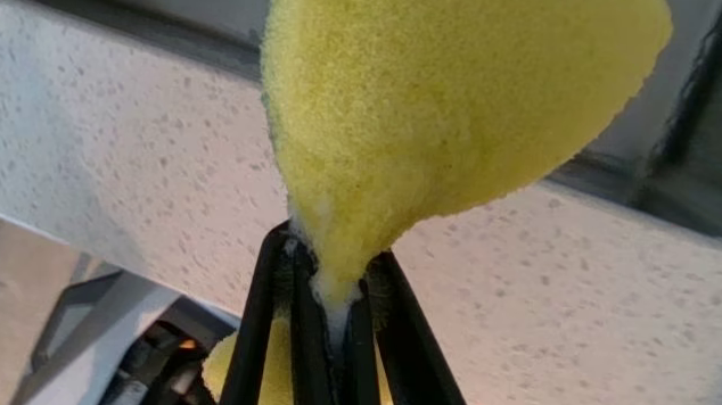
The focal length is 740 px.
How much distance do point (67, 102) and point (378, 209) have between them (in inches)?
11.04

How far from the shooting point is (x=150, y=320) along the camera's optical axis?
1.05 m

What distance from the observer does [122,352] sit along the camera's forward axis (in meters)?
1.05

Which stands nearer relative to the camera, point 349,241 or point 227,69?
point 349,241

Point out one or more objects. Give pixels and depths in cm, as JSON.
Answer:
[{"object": "yellow sponge", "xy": [446, 44], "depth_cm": 9.8}]

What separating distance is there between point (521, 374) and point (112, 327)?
872mm

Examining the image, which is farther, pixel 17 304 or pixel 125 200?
pixel 17 304

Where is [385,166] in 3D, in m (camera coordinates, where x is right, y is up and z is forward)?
(0.003, 0.005, 0.098)

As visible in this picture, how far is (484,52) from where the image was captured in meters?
0.10

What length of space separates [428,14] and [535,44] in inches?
0.60

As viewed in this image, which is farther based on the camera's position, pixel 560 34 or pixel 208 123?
pixel 208 123

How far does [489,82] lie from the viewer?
0.10m

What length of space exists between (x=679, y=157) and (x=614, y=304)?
0.21 m

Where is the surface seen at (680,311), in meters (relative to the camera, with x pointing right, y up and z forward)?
(0.124, -0.044, 0.307)

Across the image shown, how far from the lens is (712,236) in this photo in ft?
1.02

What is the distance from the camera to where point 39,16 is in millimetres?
334

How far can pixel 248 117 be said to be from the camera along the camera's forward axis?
0.32 meters

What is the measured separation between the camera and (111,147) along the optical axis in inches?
13.19
